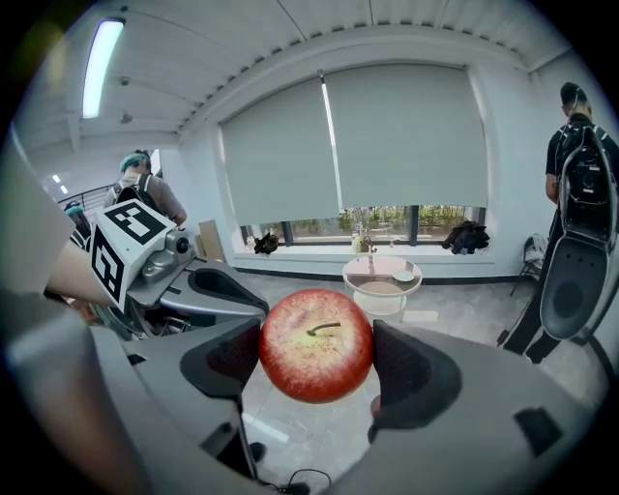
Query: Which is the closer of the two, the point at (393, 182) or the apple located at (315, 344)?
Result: the apple located at (315, 344)
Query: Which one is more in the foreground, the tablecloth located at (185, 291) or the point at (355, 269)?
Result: No tablecloth in view, so I can't say.
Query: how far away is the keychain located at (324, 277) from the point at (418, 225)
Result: I can't answer that: there isn't a keychain in the photo.
